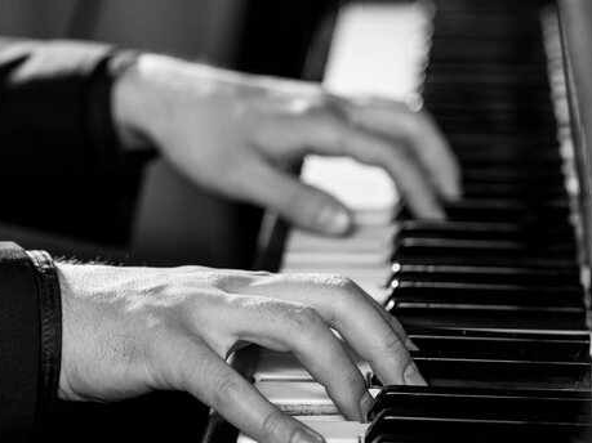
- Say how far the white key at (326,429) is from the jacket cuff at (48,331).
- 0.124 metres
